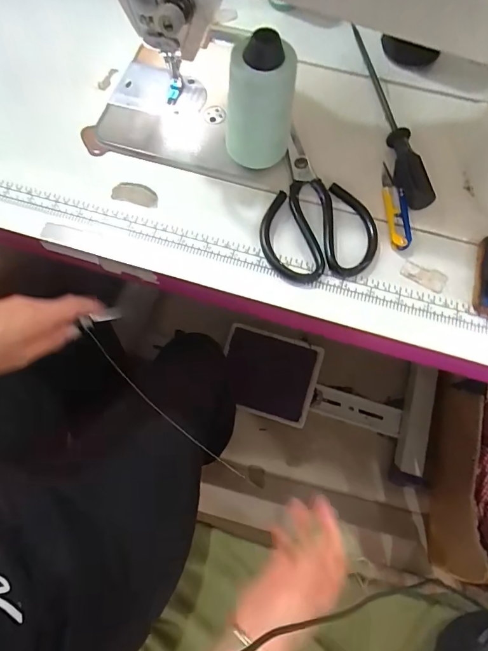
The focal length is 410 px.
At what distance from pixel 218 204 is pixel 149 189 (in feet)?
0.225

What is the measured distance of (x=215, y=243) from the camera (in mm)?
375

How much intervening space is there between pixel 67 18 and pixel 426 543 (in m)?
1.146

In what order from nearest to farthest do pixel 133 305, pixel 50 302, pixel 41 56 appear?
pixel 50 302, pixel 41 56, pixel 133 305

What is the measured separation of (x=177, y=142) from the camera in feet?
1.550

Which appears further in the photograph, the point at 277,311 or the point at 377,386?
the point at 377,386

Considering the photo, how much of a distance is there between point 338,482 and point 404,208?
2.502ft

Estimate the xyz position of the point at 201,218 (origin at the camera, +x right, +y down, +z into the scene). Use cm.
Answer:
(-4.0, -10.0, 38.1)

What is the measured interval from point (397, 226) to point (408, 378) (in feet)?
2.481

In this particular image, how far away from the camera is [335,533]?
1.363 feet

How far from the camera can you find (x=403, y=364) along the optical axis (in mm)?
1055

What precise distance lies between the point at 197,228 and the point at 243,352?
2.184 ft

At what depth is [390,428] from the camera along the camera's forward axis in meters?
1.002

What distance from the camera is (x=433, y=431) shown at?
3.130 feet

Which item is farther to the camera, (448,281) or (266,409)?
(266,409)

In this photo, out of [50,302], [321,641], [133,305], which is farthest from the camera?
[133,305]

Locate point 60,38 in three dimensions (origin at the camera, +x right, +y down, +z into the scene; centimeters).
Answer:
(-23.1, -36.1, 51.3)

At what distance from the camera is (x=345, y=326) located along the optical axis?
0.353m

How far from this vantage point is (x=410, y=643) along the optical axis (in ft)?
1.639

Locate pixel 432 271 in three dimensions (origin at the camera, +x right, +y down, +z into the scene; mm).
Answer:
(168, -48, 363)

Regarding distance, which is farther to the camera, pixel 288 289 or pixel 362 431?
pixel 362 431

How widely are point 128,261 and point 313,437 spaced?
29.72 inches

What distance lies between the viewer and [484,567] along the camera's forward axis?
685 mm
